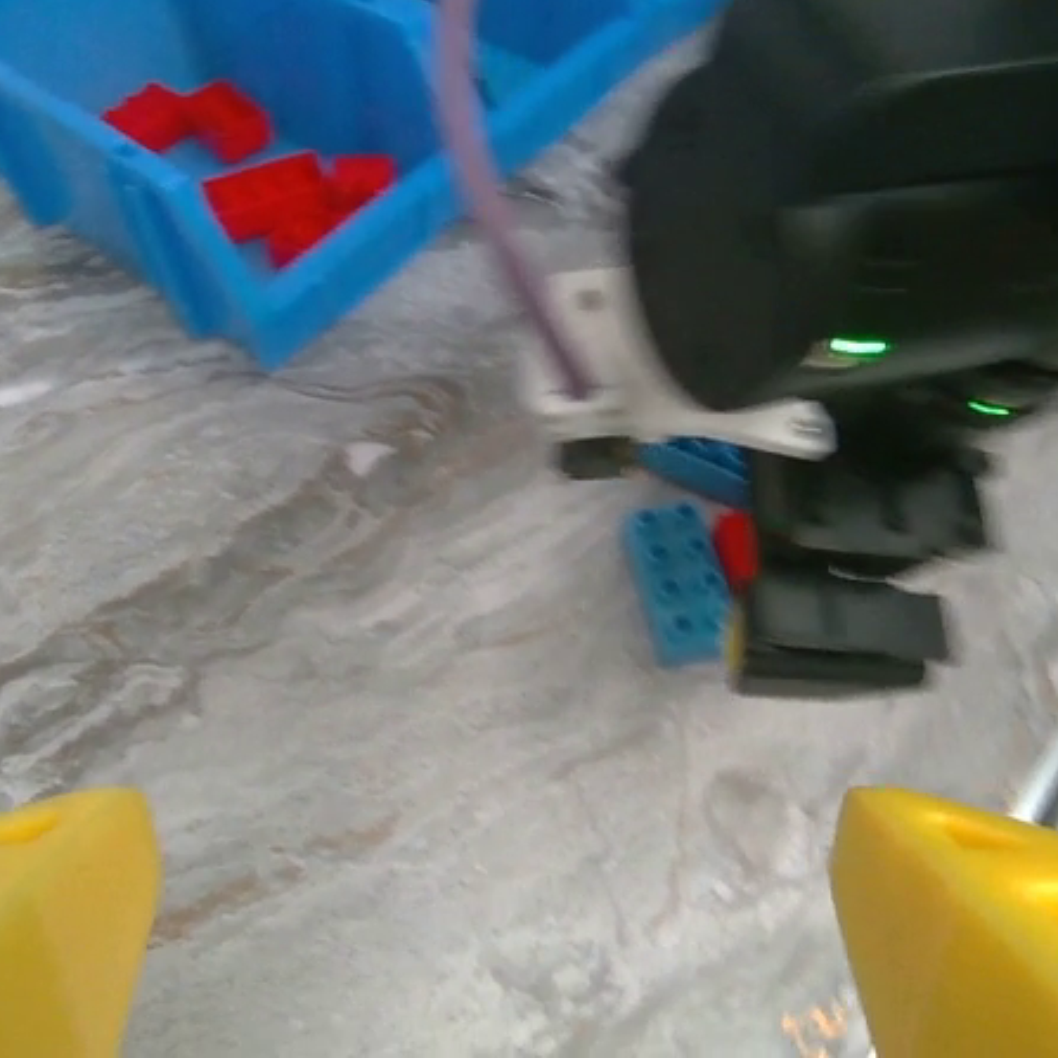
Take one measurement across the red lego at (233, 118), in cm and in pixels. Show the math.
Physical size ≈ 3.8 cm
Endpoints: (200, 135), (259, 106)
Size in the image = √((259 - 200)² + (135 - 106)²) = 66 px
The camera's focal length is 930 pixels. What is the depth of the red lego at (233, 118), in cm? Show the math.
Depth = focal length · physical size / size in the image = 930 · 3.8 / 66 = 53.5 cm
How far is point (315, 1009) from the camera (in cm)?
30.6
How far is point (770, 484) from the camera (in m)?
0.24
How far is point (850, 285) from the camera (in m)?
0.14
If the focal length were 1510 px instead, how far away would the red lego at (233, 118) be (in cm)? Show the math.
Depth = focal length · physical size / size in the image = 1510 · 3.8 / 66 = 86.9 cm
